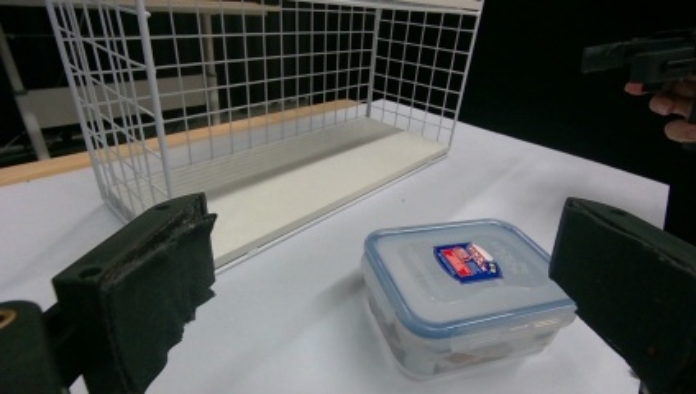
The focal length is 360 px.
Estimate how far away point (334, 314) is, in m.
0.248
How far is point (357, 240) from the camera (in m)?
0.324
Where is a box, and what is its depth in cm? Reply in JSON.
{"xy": [470, 307], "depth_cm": 19.7}
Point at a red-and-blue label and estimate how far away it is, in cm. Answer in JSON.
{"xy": [465, 260], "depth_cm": 23.0}
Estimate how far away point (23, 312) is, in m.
0.053
